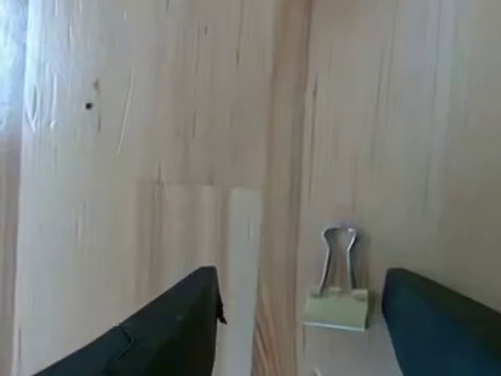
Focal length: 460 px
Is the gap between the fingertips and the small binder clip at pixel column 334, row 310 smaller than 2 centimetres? Yes
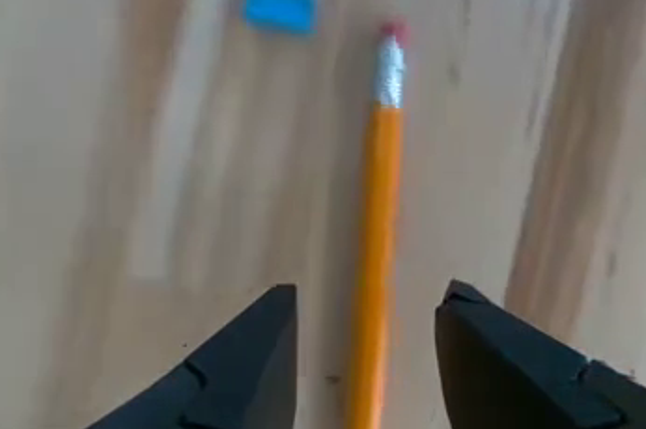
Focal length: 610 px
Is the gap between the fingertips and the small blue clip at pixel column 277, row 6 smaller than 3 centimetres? No
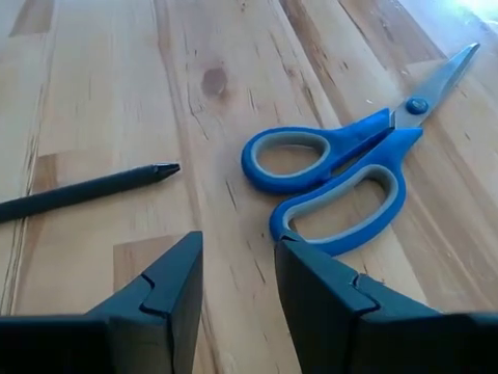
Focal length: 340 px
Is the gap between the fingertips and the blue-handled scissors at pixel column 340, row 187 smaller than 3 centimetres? No
